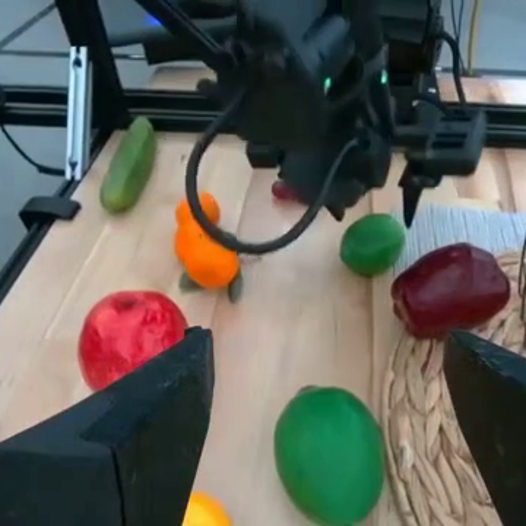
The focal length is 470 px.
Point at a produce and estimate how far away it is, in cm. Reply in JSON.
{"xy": [449, 291], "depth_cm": 34.7}
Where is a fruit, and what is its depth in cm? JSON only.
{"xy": [329, 439], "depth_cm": 27.6}
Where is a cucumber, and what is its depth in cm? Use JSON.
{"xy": [135, 158], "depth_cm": 52.8}
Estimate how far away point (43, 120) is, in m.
0.624
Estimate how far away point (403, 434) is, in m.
0.325
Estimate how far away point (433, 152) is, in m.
0.315
